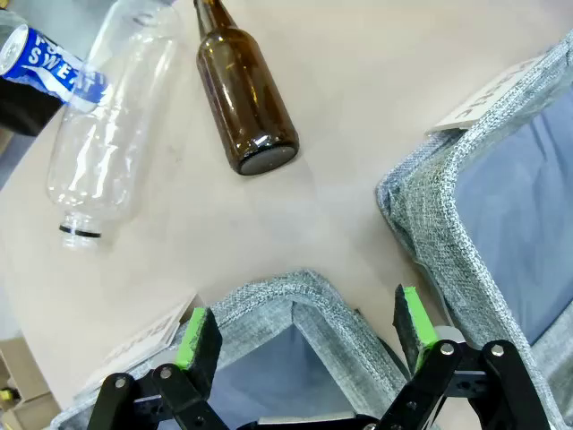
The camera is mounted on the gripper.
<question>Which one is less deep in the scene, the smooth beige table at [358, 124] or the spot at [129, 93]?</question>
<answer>the smooth beige table at [358, 124]</answer>
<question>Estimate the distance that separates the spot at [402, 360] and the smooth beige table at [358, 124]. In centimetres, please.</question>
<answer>19.2cm</answer>
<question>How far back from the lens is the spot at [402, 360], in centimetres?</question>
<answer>22.9cm</answer>
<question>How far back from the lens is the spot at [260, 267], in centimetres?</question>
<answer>25.5cm</answer>
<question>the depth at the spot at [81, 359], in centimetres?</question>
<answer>27.6cm</answer>
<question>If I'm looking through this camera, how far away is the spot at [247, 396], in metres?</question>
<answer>0.241m</answer>
